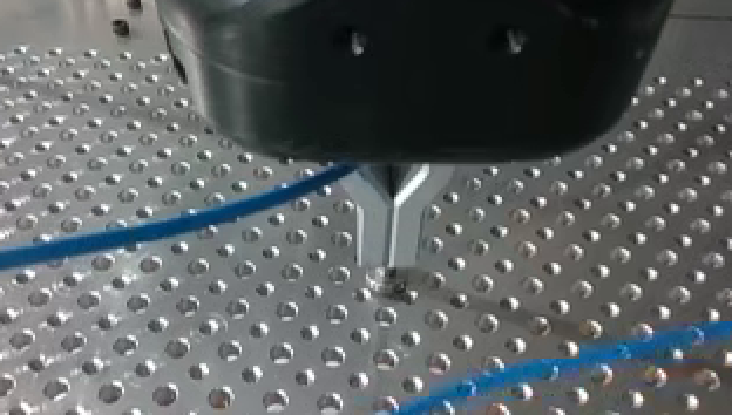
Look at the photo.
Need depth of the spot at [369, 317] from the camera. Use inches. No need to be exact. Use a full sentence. The distance between the camera and the spot at [369, 317] comes out to 11 inches.
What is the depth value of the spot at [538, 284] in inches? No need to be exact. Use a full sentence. From the lens, the spot at [538, 284] is about 12 inches away.
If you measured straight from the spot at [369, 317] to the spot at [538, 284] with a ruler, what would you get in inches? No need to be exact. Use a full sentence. The actual distance between the spot at [369, 317] and the spot at [538, 284] is close to 3 inches.
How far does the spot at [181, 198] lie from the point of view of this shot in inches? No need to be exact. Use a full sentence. The spot at [181, 198] lies at roughly 13 inches from the camera.
